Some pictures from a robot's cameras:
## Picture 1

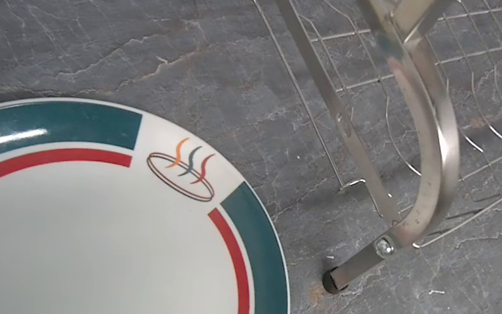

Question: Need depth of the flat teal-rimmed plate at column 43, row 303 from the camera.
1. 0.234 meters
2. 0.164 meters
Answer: 1

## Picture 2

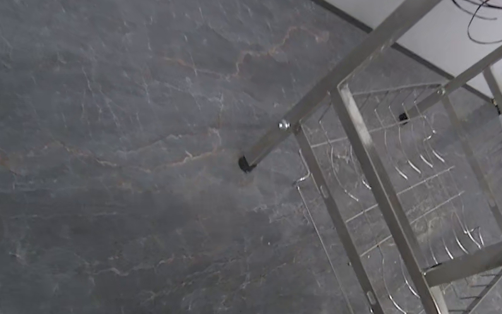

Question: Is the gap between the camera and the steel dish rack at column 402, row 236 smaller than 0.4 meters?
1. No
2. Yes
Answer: 2

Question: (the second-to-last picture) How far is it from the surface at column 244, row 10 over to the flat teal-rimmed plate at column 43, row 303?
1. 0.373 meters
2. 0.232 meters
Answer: 2

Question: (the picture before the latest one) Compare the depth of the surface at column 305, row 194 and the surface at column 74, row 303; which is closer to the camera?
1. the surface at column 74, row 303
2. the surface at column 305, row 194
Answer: 1

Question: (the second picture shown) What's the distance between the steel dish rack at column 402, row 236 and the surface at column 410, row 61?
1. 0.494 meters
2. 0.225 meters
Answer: 1

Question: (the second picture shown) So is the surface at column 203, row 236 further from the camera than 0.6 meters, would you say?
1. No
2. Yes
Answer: 1

